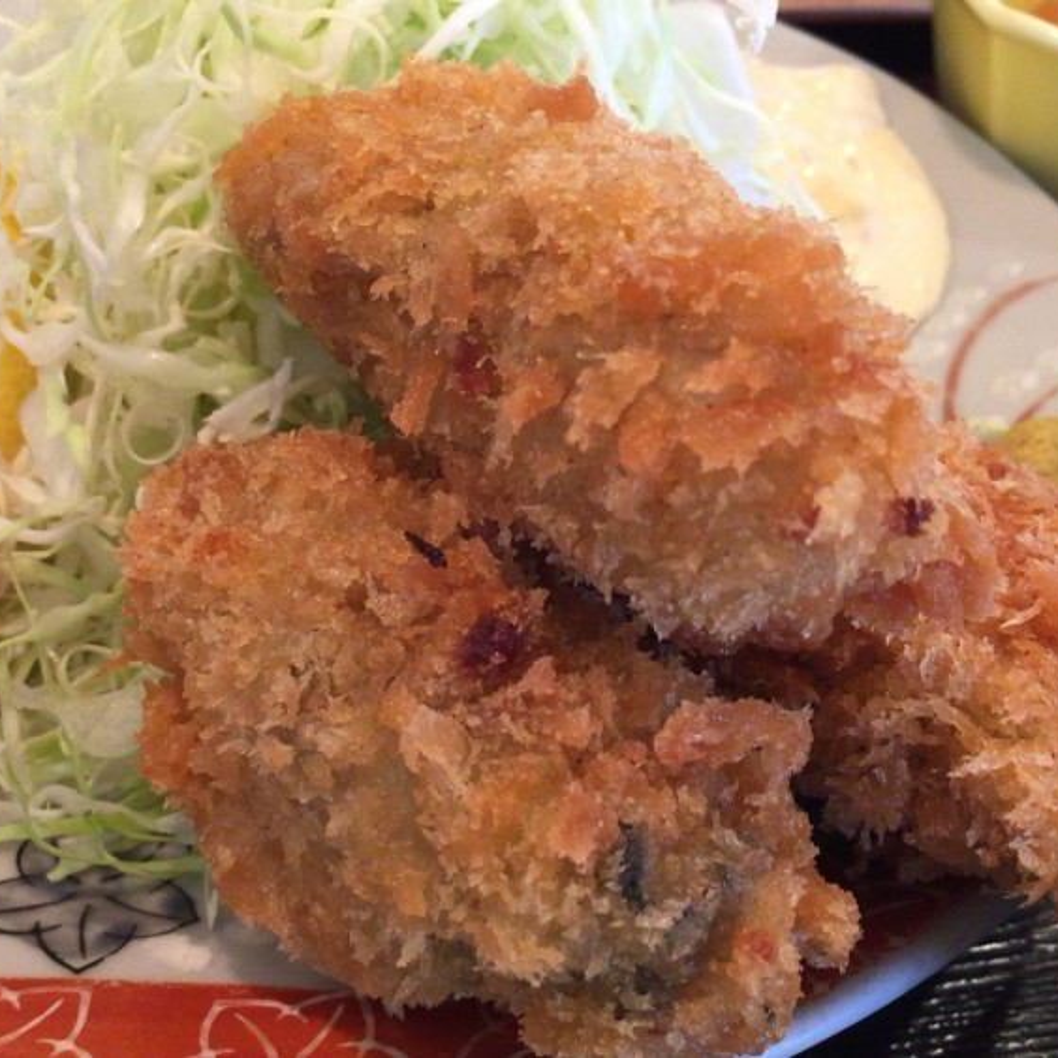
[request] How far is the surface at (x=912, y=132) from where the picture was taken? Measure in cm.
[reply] 24.5cm.
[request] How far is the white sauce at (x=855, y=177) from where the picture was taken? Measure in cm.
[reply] 23.8cm.
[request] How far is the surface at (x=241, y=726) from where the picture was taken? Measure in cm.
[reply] 14.8cm.
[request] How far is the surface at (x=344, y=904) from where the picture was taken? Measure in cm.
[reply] 14.6cm.
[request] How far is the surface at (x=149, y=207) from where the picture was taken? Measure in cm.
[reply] 18.7cm.
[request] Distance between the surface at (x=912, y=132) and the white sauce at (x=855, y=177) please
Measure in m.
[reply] 0.015m.
